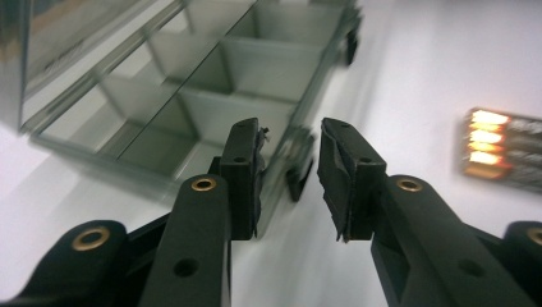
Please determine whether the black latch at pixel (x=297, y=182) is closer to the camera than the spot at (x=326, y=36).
yes
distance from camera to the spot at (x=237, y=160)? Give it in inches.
2.9
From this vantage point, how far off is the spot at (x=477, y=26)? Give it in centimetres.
22.5
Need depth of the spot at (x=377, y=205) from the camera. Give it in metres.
0.068
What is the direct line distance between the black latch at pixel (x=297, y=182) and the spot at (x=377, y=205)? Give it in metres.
0.061
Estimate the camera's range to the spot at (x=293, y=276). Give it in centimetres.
12.2
